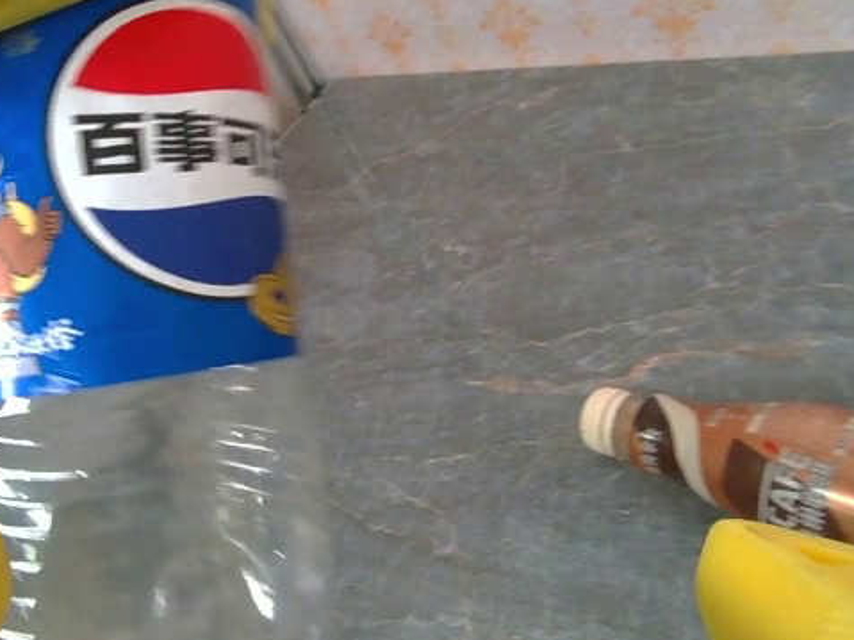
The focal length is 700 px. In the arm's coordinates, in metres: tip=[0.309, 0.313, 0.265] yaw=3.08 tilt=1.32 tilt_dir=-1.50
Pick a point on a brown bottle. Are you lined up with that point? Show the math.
Brown bottle: at (772, 471)
Where the gripper would land, going straight down: below the picture
Gap right in the picture ≈ 0.079 m
Gap up in the picture ≈ 0.101 m
Picture right, in the arm's axes = (cos(yaw), sin(yaw)) = (cos(3.08), sin(3.08)) = (-0.998, 0.062)
Picture up, in the arm's axes = (-sin(yaw), cos(yaw)) = (-0.062, -0.998)
Move = gap right × picture right + gap up × picture up = 0.079 × (-0.998, 0.062) + 0.101 × (-0.062, -0.998) = (-0.085, -0.096) m
New position = tip + move = (0.309, 0.313) + (-0.085, -0.096) = (0.224, 0.217) m
Distance to move = √((-0.085)² + (-0.096)²) = 0.128 m
Lined up (within 0.02 m)? 0.128 ≥ 0.02, so no
